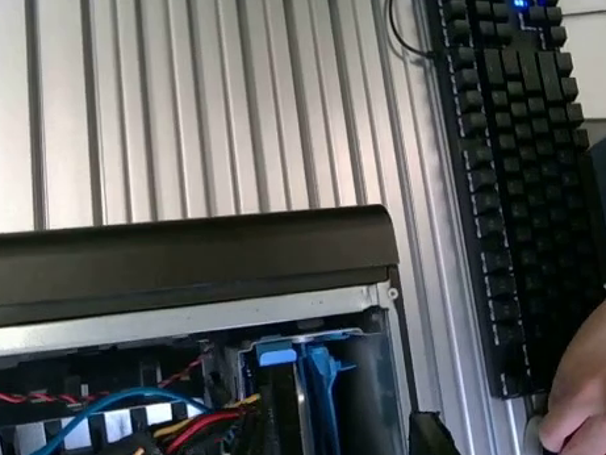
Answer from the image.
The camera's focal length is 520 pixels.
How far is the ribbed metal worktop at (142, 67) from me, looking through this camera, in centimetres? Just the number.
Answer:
40
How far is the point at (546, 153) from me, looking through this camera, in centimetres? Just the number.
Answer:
43
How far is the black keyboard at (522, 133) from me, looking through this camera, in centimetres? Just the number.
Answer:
43
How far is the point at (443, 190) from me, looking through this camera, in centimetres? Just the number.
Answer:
44
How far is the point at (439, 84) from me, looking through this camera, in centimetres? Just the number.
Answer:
45
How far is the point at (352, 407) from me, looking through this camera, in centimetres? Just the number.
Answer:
27
